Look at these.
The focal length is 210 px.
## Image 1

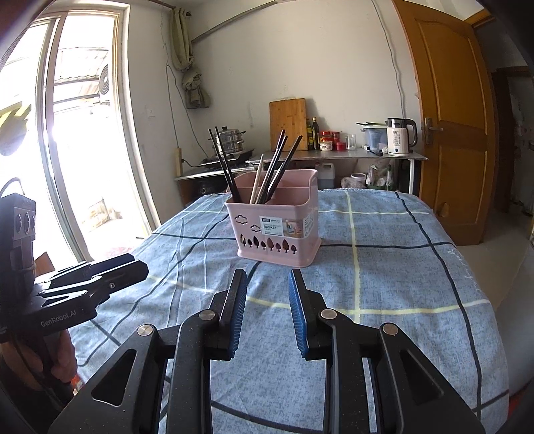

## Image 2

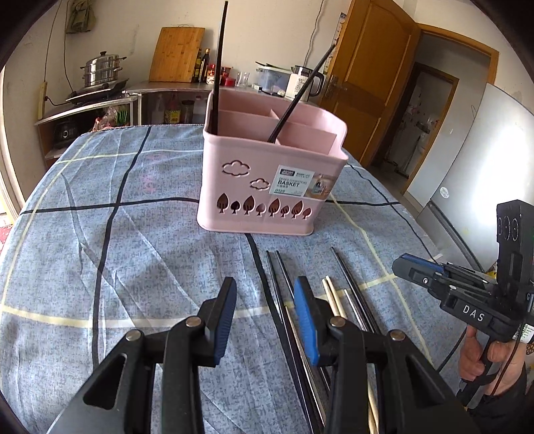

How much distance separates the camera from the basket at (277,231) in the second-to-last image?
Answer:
That's 0.32 metres.
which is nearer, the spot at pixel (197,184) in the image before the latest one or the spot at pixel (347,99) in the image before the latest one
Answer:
That's the spot at pixel (347,99) in the image before the latest one.
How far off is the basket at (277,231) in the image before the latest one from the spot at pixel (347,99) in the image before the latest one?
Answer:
roughly 1.51 metres
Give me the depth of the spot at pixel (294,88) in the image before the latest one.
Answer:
It's roughly 1.38 metres from the lens.
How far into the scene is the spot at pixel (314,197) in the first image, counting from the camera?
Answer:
Approximately 0.32 metres.
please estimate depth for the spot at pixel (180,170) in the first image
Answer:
Approximately 1.52 metres.
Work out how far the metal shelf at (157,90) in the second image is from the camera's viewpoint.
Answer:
The metal shelf at (157,90) in the second image sits about 0.76 metres away.
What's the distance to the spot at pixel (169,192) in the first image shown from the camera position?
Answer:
About 1.47 metres.
